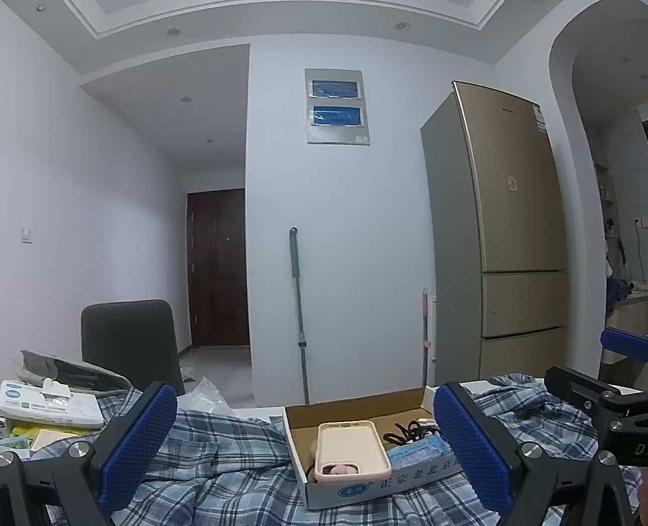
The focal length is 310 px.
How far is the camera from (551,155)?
1122 millimetres

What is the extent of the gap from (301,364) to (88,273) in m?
1.66

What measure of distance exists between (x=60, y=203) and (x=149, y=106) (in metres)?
1.18

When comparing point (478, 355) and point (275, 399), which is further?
point (275, 399)

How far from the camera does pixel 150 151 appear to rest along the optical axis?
283.0 centimetres

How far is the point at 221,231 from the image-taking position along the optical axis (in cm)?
404.5

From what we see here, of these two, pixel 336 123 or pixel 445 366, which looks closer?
pixel 445 366

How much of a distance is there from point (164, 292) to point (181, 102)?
2092 millimetres

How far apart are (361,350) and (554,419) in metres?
1.21

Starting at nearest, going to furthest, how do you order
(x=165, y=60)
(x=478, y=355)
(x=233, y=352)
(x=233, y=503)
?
1. (x=233, y=503)
2. (x=478, y=355)
3. (x=165, y=60)
4. (x=233, y=352)

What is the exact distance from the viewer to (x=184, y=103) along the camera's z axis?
220.8cm

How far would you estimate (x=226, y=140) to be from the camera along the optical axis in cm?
313.1

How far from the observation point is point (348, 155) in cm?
155.5

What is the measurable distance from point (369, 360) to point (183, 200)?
3.51m

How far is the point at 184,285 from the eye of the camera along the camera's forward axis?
387.3 cm

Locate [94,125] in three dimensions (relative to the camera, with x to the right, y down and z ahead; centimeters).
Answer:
(-172.2, -111.7, 172.9)

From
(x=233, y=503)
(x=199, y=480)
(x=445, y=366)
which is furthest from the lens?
(x=445, y=366)

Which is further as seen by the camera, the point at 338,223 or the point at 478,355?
the point at 338,223

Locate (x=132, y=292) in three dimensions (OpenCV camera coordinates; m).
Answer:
(-1.739, 0.234, 2.428)

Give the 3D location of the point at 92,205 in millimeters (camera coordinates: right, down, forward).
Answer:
(-1706, -482, 1822)

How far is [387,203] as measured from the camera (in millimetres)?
1557

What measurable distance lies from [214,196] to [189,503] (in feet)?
14.01

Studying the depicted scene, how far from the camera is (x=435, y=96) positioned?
64.04 inches
